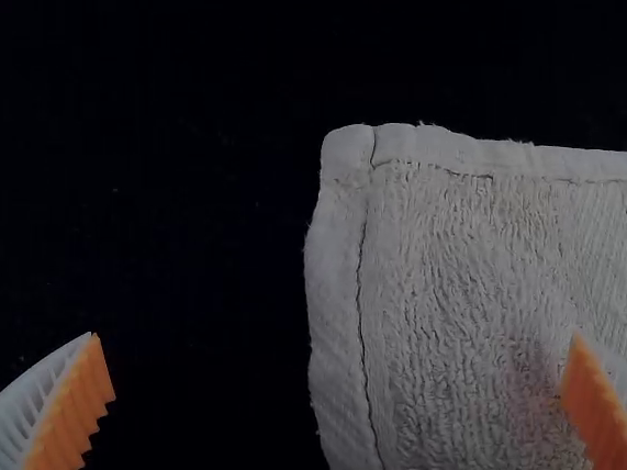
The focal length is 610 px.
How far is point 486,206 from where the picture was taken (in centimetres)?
12.9

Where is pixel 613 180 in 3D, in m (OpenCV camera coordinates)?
(0.074, -0.014, 0.134)

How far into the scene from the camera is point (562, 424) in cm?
11.2

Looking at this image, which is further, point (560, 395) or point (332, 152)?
point (332, 152)

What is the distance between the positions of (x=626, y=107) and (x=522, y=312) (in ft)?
0.238

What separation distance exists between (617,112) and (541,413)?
0.086 m

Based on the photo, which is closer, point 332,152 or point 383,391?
point 383,391

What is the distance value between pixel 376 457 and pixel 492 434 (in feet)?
0.079

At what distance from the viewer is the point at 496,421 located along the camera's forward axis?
0.369ft

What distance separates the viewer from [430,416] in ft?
0.372

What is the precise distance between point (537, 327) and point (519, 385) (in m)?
0.013

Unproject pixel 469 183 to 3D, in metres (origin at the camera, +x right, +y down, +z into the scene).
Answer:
(0.034, -0.011, 0.130)

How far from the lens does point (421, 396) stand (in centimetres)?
11.4

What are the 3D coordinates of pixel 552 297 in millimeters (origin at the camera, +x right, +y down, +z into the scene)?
(52, 13, 122)

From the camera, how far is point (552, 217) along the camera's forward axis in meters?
0.129

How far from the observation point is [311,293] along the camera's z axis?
125 mm

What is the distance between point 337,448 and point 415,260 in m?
0.042

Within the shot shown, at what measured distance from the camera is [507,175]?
0.435ft

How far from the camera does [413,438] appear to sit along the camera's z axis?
0.113 metres
